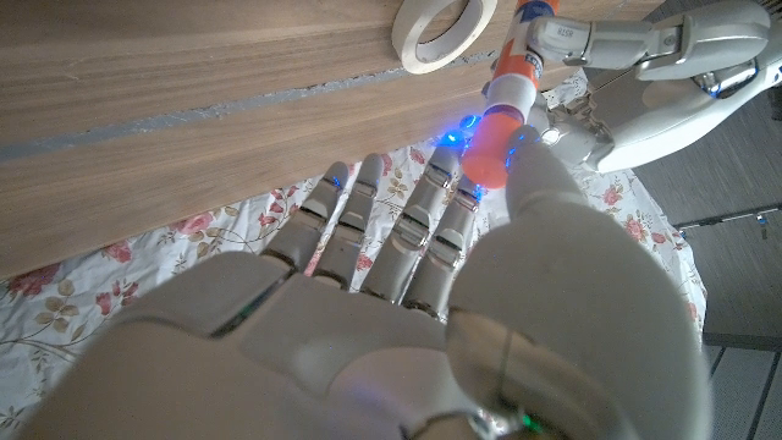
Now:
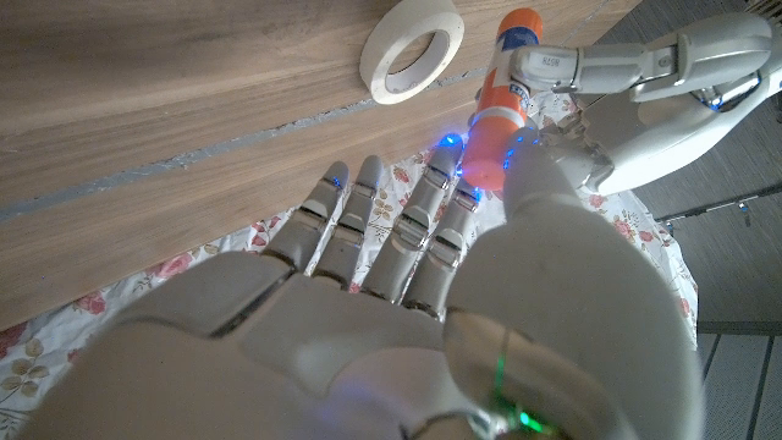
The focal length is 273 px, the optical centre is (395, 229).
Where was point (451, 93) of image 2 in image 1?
[474, 73]
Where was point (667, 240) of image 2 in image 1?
[680, 243]
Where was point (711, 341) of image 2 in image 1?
[715, 354]
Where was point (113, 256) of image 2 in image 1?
[143, 205]
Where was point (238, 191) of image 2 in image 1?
[264, 152]
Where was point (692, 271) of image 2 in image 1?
[702, 278]
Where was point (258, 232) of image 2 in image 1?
[276, 200]
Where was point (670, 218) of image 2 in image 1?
[683, 225]
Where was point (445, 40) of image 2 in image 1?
[478, 10]
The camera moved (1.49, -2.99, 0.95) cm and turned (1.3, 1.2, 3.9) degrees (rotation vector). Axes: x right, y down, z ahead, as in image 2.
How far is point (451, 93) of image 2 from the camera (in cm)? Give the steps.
Match in image 1: (474, 73)
Lens distortion: small, but non-square pixels can throw off triangulation
Depth by eye ≈ 46.9 cm
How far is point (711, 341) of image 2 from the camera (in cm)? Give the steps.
Match in image 1: (715, 354)
Lens distortion: small, but non-square pixels can throw off triangulation
Depth by eye ≈ 157.9 cm
